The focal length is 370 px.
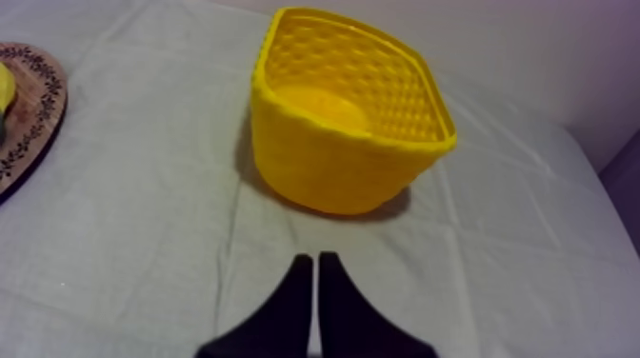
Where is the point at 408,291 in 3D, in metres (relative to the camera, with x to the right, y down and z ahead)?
(0.066, 0.094, 0.299)

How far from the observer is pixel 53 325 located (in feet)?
0.593

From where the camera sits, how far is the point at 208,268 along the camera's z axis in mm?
255

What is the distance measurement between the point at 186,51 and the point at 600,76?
31.71 inches

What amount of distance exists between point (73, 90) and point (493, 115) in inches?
24.43

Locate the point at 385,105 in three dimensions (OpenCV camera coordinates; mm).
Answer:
(63, -87, 418)

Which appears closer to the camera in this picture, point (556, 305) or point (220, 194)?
point (220, 194)

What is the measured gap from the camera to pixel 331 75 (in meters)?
0.426

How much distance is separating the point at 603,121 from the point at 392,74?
66.6 cm

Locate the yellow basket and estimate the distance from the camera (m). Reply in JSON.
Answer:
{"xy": [324, 167], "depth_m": 0.268}

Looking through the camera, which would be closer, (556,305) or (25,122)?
(25,122)

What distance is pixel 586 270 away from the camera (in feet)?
1.319

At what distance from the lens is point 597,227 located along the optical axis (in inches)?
19.05

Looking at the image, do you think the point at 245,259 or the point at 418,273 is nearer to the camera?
the point at 245,259

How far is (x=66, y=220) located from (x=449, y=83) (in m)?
0.593

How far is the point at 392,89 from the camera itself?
411mm

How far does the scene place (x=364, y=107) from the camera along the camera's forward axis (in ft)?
1.440

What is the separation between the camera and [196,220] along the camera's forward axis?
0.911 ft
